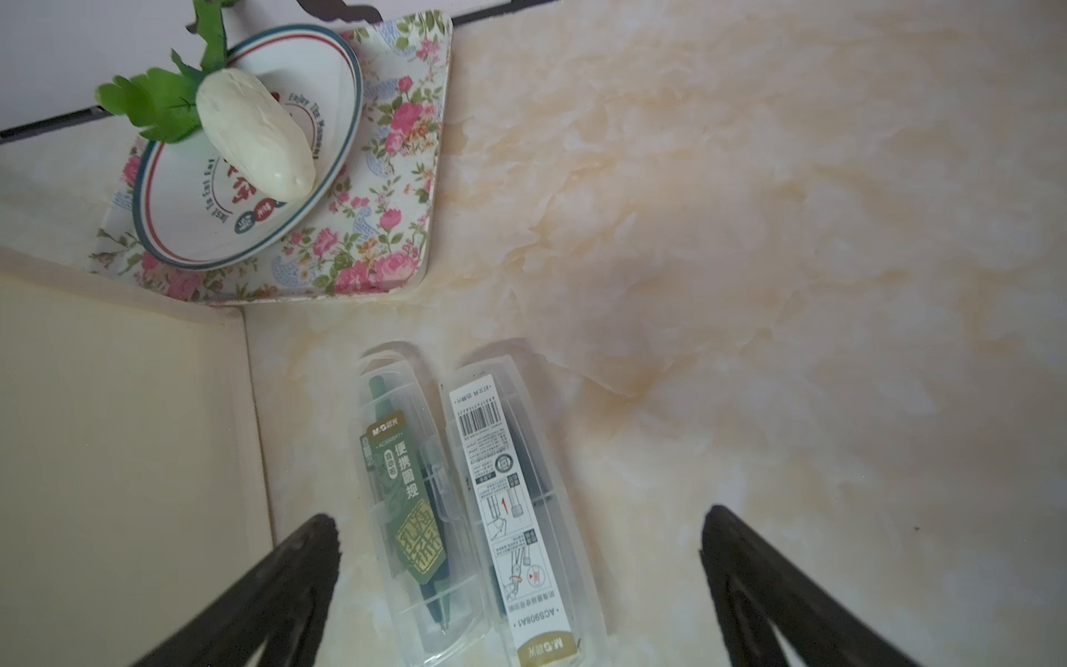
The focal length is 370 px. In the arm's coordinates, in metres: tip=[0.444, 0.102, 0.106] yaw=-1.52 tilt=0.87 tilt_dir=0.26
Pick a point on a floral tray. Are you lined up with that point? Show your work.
Floral tray: at (399, 173)
Spot straight below the gripper: (567, 510)
Gap right in the picture ≈ -0.109 m
Gap up in the picture ≈ 0.198 m
Picture right, in the arm's axes = (cos(yaw), sin(yaw)) = (cos(-1.52), sin(-1.52)) = (0.051, -0.999)
Picture up, in the arm's axes = (-sin(yaw), cos(yaw)) = (0.999, 0.051)
Move = gap right · picture right + gap up · picture up = -0.109 · (0.051, -0.999) + 0.198 · (0.999, 0.051) = (0.192, 0.119) m
New position = tip + move = (0.444, 0.102) + (0.192, 0.119) = (0.636, 0.221) m
Length of the move = √(0.192² + 0.119²) = 0.226 m
Lined up (within 0.02 m)? 0.226 ≥ 0.02, so no
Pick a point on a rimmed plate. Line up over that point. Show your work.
Rimmed plate: at (173, 231)
Spot straight below the gripper: (567, 510)
Gap right in the picture ≈ -0.287 m
Gap up in the picture ≈ 0.173 m
Picture right, in the arm's axes = (cos(yaw), sin(yaw)) = (cos(-1.52), sin(-1.52)) = (0.051, -0.999)
Picture up, in the arm's axes = (-sin(yaw), cos(yaw)) = (0.999, 0.051)
Move = gap right · picture right + gap up · picture up = -0.287 · (0.051, -0.999) + 0.173 · (0.999, 0.051) = (0.158, 0.296) m
New position = tip + move = (0.444, 0.102) + (0.158, 0.296) = (0.602, 0.398) m
Length of the move = √(0.158² + 0.296²) = 0.336 m
Lined up already (within 0.02 m)? 0.336 ≥ 0.02, so no
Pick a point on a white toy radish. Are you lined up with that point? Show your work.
White toy radish: at (253, 139)
Spot straight below the gripper: (567, 510)
Gap right in the picture ≈ -0.187 m
Gap up in the picture ≈ 0.201 m
Picture right, in the arm's axes = (cos(yaw), sin(yaw)) = (cos(-1.52), sin(-1.52)) = (0.051, -0.999)
Picture up, in the arm's axes = (-sin(yaw), cos(yaw)) = (0.999, 0.051)
Move = gap right · picture right + gap up · picture up = -0.187 · (0.051, -0.999) + 0.201 · (0.999, 0.051) = (0.191, 0.197) m
New position = tip + move = (0.444, 0.102) + (0.191, 0.197) = (0.635, 0.299) m
Length of the move = √(0.191² + 0.197²) = 0.274 m
Lined up (within 0.02 m)? 0.274 ≥ 0.02, so no
